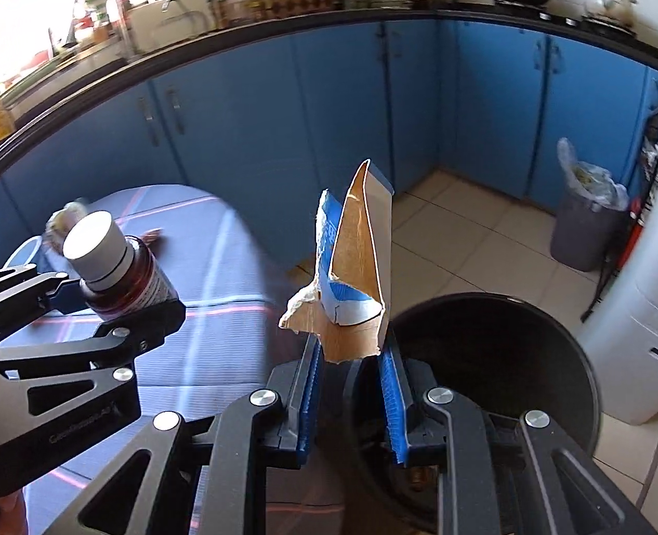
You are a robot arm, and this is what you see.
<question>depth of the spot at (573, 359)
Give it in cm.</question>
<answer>Roughly 21.8 centimeters</answer>
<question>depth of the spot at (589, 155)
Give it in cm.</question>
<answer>Roughly 81.5 centimeters</answer>
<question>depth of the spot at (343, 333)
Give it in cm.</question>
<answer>Roughly 11.0 centimeters</answer>
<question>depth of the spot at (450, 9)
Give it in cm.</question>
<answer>Roughly 114.3 centimeters</answer>
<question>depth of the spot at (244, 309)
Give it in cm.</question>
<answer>Roughly 22.0 centimeters</answer>
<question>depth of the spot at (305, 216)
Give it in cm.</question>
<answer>Roughly 99.5 centimeters</answer>
